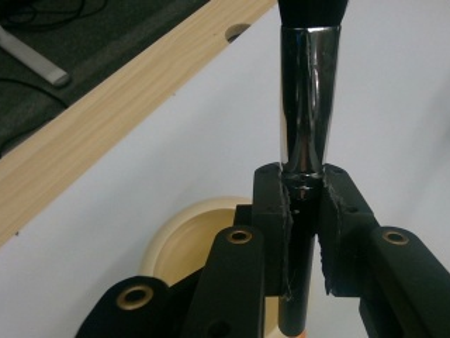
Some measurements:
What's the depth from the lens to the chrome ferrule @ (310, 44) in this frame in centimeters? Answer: Roughly 7.6 cm.
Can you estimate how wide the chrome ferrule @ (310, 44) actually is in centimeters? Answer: Approximately 1.4 cm.
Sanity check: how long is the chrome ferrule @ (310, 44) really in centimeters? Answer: around 4.8 cm
